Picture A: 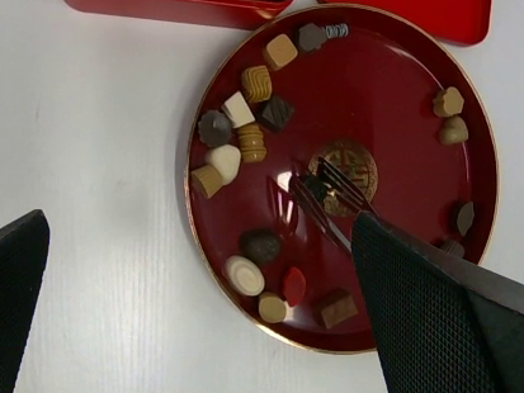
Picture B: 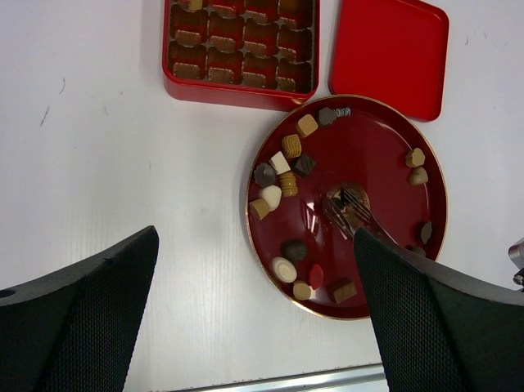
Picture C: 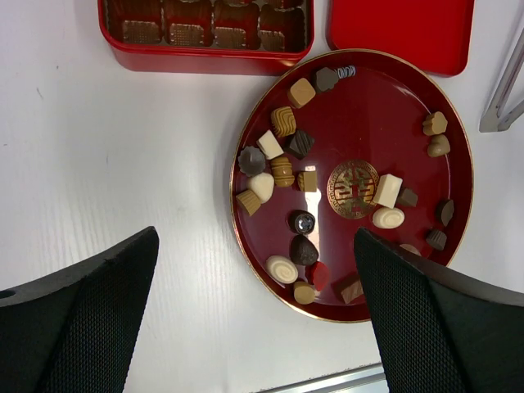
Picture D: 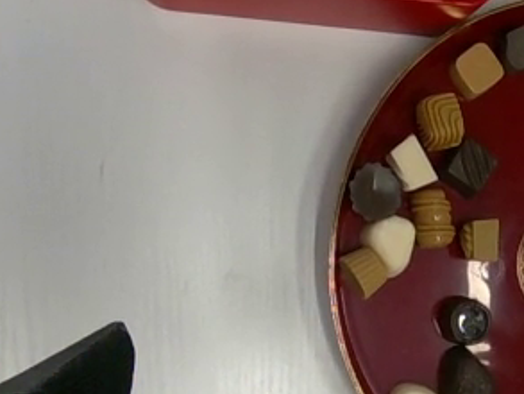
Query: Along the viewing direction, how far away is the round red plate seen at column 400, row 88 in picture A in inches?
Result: 18.9 in
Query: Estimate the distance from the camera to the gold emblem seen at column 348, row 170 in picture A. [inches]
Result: 18.2 in
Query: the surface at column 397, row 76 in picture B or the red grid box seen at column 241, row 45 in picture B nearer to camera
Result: The red grid box seen at column 241, row 45 in picture B
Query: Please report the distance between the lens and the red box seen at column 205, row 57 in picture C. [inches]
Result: 11.1 in
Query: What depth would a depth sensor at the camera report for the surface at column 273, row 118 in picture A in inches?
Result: 16.6 in
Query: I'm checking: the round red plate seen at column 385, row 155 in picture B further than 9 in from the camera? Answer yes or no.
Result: Yes
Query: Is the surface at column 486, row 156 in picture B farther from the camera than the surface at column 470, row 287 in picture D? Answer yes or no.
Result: Yes
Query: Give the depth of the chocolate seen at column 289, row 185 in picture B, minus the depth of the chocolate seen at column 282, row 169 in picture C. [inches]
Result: 3.0 in
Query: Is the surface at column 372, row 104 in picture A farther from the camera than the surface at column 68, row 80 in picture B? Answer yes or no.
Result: Yes
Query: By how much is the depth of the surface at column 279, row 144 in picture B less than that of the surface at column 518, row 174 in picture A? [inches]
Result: 4.5 in
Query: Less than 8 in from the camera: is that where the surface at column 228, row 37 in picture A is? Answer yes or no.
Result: No
